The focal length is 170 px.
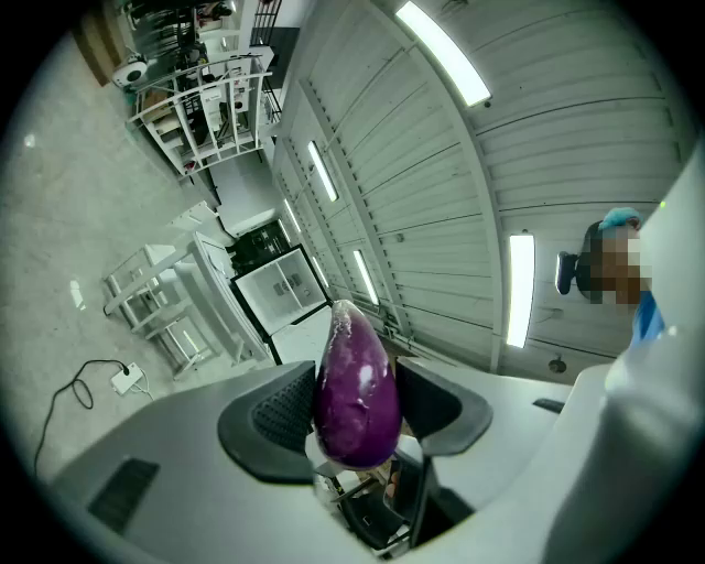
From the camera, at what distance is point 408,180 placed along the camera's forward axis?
1872 mm

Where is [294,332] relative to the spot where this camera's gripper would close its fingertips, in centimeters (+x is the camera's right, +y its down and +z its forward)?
(-35.7, 24.5, 79.2)

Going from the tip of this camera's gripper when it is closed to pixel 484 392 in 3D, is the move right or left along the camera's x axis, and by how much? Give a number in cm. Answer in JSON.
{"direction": "right", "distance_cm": 3.7}

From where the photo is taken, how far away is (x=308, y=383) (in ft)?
0.259

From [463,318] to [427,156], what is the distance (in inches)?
88.91

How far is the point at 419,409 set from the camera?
0.066 m

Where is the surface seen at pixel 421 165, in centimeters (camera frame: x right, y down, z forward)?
(75.7, -132.2, 162.8)

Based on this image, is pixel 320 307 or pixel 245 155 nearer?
pixel 320 307

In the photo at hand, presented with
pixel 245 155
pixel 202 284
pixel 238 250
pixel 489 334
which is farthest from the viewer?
pixel 245 155

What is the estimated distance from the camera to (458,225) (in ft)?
5.484

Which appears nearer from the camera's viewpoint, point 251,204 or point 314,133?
point 314,133

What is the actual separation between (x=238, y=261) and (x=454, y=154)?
3.415 metres

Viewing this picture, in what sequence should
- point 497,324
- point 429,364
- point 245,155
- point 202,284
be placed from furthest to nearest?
point 245,155 > point 497,324 > point 202,284 > point 429,364

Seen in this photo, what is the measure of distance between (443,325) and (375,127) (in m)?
3.238

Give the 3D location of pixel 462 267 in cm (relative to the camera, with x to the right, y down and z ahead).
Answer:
(134.8, -16.6, 190.0)

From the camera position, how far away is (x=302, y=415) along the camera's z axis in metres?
0.069

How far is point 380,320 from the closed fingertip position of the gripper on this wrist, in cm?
399.8

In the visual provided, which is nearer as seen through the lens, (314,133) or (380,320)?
(314,133)

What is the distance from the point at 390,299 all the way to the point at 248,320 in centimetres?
281.5

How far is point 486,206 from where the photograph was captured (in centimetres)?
117.2

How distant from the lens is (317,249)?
506.6 centimetres

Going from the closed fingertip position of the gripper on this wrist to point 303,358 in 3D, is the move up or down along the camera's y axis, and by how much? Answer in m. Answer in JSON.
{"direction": "down", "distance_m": 0.345}

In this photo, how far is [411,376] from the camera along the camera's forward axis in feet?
0.245

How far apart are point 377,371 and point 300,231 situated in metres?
5.301

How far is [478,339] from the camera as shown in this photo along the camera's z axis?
214.2cm

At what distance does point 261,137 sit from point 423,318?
215.95 inches

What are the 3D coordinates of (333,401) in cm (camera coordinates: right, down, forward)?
(-1.0, 5.6, 6.6)
